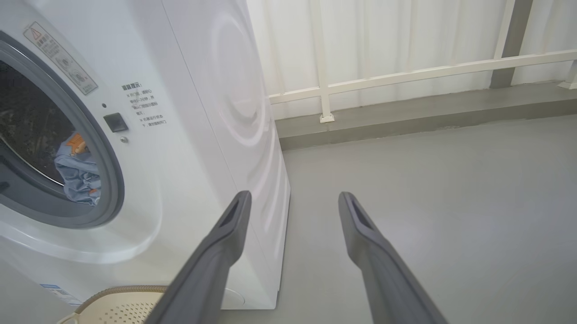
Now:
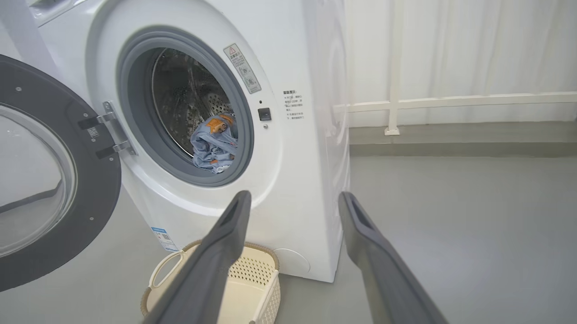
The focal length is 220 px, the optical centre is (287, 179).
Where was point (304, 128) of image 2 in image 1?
[171, 135]
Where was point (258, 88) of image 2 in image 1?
[94, 85]
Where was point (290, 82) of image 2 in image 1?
[128, 71]
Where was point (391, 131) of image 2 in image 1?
[326, 117]
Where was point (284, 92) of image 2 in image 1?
[123, 88]
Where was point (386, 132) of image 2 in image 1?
[321, 120]
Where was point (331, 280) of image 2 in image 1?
[272, 305]
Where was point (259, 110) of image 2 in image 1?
[107, 118]
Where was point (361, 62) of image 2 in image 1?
[284, 47]
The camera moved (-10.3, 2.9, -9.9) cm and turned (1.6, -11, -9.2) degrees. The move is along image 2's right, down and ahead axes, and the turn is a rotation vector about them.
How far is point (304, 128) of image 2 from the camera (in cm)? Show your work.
Same point in image 1: (171, 135)
Lens distortion: small
Corrected for the turn = (171, 135) rotated by (-1.6, 11, 9.2) degrees = (228, 131)
Disparity in x = 228 − 304 = -76 px
Pixels from centre = 228 − 287 = -59 px
Depth = (focal length × move right − pixels from centre × move ahead) / disparity = (220 × (-10.3) − (-59) × (-9.9)) / (-76) = (-2266 − 584.1) / (-76) = -2850.1 / (-76) = 37.5 cm
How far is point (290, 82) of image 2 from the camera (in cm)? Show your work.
Same point in image 1: (128, 71)
Lens distortion: small
Corrected for the turn = (128, 71) rotated by (-1.6, 11, 9.2) degrees = (202, 71)
Disparity in x = 202 − 290 = -88 px
Pixels from centre = 202 − 287 = -85 px
Depth = (focal length × move right − pixels from centre × move ahead) / disparity = (220 × (-10.3) − (-85) × (-9.9)) / (-88) = (-2266 − 841.5) / (-88) = -3107.5 / (-88) = 35.3 cm
